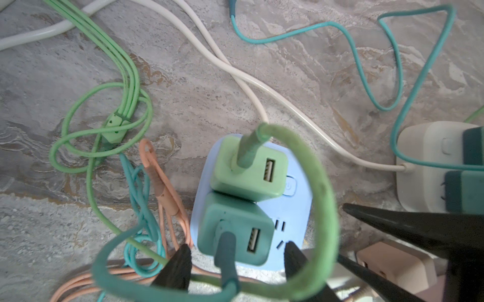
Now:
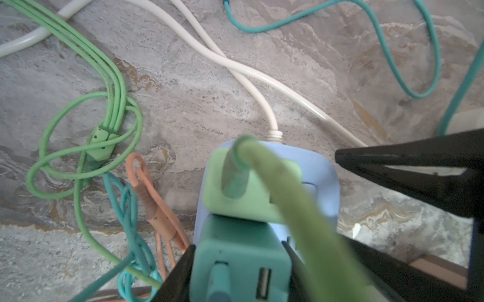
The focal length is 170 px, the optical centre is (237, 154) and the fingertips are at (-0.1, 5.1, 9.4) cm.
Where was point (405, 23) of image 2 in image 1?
[377, 49]
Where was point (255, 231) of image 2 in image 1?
[247, 205]
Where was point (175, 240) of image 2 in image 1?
[177, 217]
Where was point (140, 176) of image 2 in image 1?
[150, 159]
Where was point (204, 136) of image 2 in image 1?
[207, 128]
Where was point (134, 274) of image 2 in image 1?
[137, 247]
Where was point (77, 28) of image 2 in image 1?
[98, 23]
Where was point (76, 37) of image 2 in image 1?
[96, 31]
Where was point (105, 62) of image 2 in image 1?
[122, 56]
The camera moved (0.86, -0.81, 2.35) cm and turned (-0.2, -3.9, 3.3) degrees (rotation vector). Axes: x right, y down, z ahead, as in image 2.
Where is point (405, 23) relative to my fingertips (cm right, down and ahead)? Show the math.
Same point in image 1: (377, 49)
Lens distortion: small, but non-square pixels can throw off triangulation
Depth by eye ~ 16.9 cm
Right of the camera ~ 16.7 cm
Down from the camera ~ -12.2 cm
Offset = (right, down, depth) - fingertips = (16.7, -12.2, 16.9) - (-0.1, 5.1, 9.4) = (16.8, -17.3, 7.5) cm
Between the fingers? no
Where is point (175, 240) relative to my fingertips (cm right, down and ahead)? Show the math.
Same point in image 1: (177, 217)
Lens distortion: small
Without the rotation = (177, 217) rotated by (0.2, 3.9, -3.3) degrees = (193, 218)
Shift in y = 218 - 240 = -22 px
Pixels from centre = 218 - 154 = 64 px
Depth = (focal length * move down - pixels from centre * move ahead) / shift = (170 * (-0.81) - 64 * 2.35) / (-22) = (-137.7 - 150.4) / (-22) = -288.1 / (-22) = 13.1 cm
Right of the camera ~ -4.8 cm
Down from the camera ~ 6.2 cm
Offset = (right, down, depth) - fingertips = (-4.8, 6.2, 13.1) - (-0.1, 5.1, 9.4) = (-4.7, 1.1, 3.7) cm
Between the fingers? no
